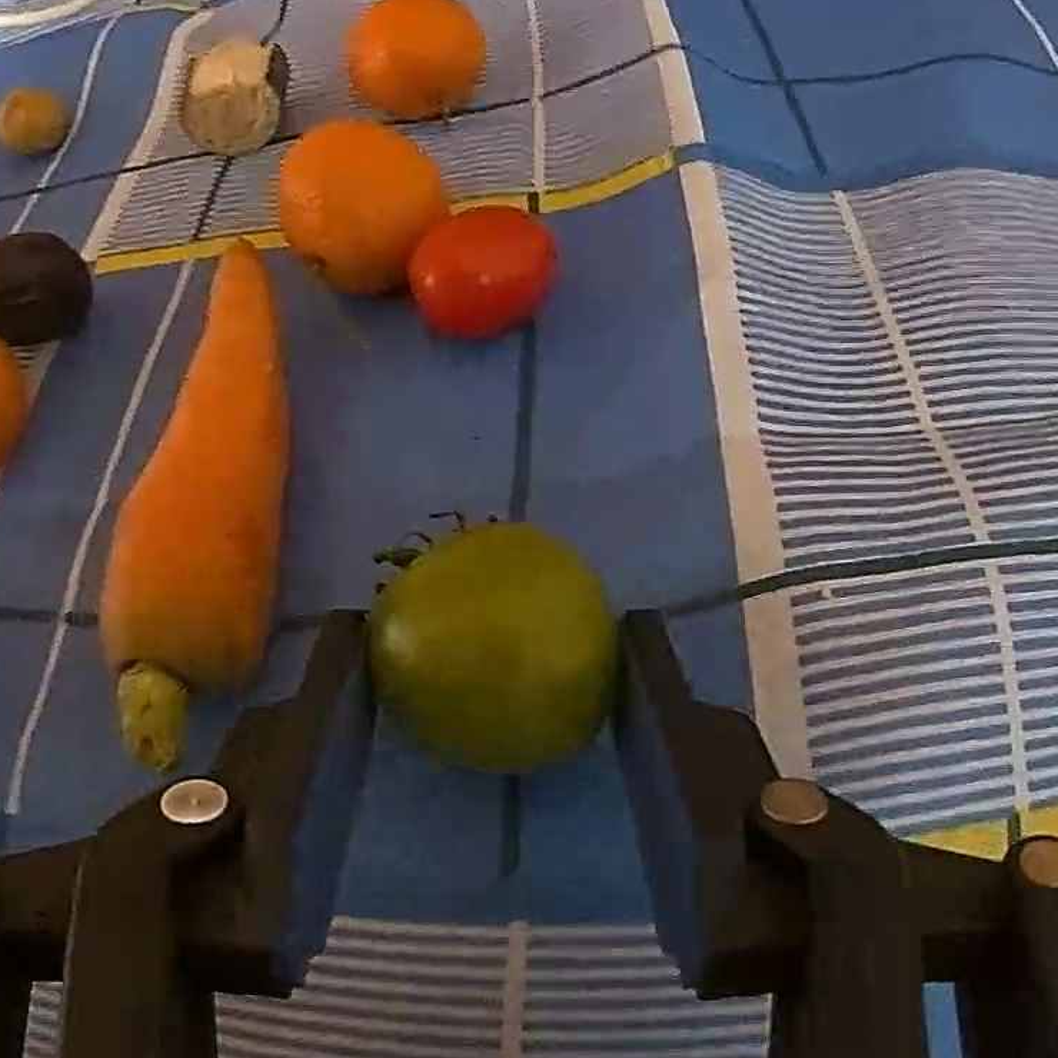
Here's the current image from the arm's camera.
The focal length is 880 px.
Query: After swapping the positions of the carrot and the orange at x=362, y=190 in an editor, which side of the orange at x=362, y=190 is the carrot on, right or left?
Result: right
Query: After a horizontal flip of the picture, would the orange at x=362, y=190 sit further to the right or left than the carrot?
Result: left
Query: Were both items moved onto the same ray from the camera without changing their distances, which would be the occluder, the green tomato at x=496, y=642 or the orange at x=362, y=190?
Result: the green tomato
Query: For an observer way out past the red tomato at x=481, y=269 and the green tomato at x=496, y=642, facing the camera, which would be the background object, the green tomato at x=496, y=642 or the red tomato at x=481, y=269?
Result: the green tomato
